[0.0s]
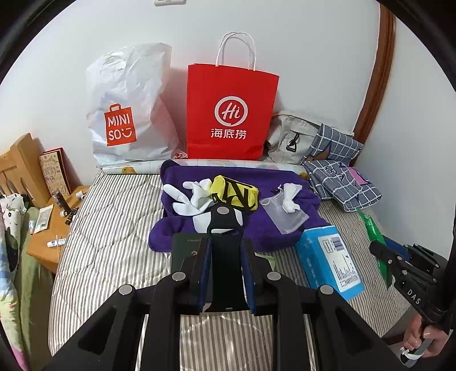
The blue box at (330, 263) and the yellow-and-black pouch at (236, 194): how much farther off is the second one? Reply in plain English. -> Just about 5.0 inches.
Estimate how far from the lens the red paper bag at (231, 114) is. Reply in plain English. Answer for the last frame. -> Approximately 16.3 inches.
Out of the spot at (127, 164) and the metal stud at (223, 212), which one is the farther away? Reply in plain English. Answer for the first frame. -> The spot at (127, 164) is deeper.
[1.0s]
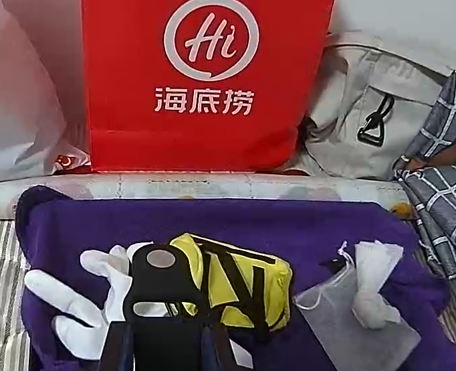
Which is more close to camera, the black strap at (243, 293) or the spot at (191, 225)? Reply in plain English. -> The black strap at (243, 293) sits closer.
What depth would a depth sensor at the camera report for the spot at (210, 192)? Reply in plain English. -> I'd say 14.9 inches.
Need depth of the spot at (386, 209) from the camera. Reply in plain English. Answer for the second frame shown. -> About 17.1 inches from the camera.
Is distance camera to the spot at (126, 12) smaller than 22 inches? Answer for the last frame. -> yes
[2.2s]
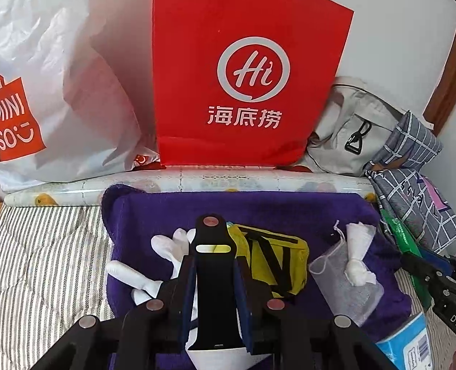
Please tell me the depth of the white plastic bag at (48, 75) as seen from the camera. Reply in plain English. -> Estimated at 5.3 inches.
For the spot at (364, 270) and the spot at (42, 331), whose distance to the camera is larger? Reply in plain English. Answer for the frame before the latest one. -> Probably the spot at (364, 270).
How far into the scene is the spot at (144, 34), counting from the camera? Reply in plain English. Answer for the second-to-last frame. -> Looks like 13.3 inches.
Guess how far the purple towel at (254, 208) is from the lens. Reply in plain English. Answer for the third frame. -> About 10.6 inches from the camera.
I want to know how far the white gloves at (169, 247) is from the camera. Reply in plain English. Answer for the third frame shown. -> Its depth is about 7.7 inches.
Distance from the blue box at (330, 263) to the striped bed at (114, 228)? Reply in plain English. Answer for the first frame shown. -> I get 16.7 inches.
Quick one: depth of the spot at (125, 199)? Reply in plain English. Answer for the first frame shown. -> It's roughly 14.6 inches from the lens.
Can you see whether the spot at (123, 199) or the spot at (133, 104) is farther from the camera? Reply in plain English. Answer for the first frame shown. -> The spot at (123, 199) is further.
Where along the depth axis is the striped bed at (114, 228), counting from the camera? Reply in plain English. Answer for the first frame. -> Looks like 12.3 inches.
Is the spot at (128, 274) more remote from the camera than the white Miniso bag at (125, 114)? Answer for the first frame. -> no
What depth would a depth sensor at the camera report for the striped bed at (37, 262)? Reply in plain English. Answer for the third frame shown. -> It's roughly 7.2 inches from the lens.
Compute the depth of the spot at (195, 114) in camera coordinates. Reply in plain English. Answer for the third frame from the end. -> Maybe 16.1 inches.
